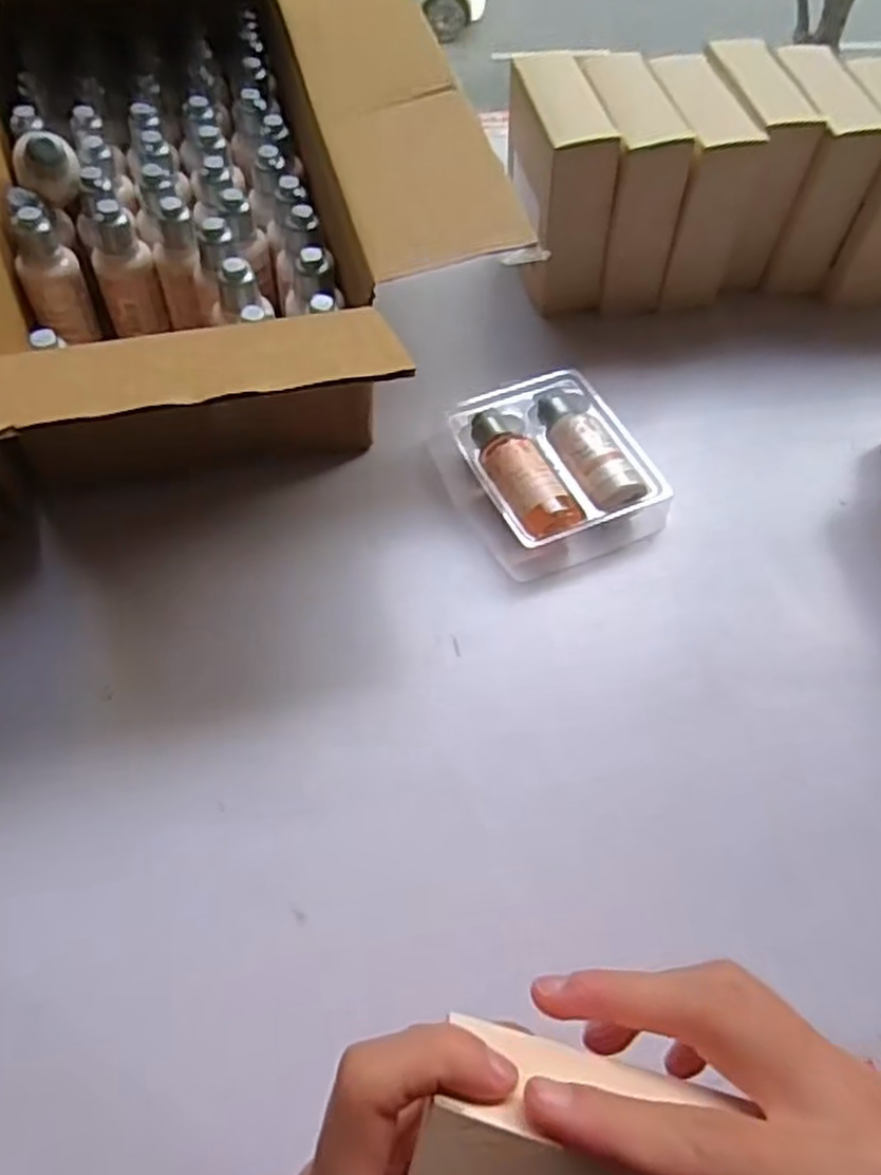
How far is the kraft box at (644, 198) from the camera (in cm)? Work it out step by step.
Opposite edges: (628, 52), (651, 308)
True span ≈ 15.0 cm
Apparent span = √((651 − 628)² + (308 − 52)²) = 257 px
Focal length ≈ 810 px
Distance from the camera = focal length × true span / apparent span = 810 × 15.0 / 257 = 47.3 cm
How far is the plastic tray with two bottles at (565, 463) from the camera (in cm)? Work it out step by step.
Opposite edges: (488, 391), (609, 554)
True span ≈ 10.3 cm
Apparent span = √((609 − 488)² + (554 − 391)²) = 203 px
Distance from the camera = focal length × true span / apparent span = 810 × 10.3 / 203 = 41.1 cm
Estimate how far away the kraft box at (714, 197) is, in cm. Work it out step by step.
Opposite edges: (698, 54), (709, 303)
True span ≈ 14.7 cm
Apparent span = √((709 − 698)² + (303 − 54)²) = 249 px
Distance from the camera = focal length × true span / apparent span = 810 × 14.7 / 249 = 47.8 cm
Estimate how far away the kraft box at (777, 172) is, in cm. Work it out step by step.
Opposite edges: (731, 39), (752, 290)
True span ≈ 15.1 cm
Apparent span = √((752 − 731)² + (290 − 39)²) = 252 px
Distance from the camera = focal length × true span / apparent span = 810 × 15.1 / 252 = 48.5 cm
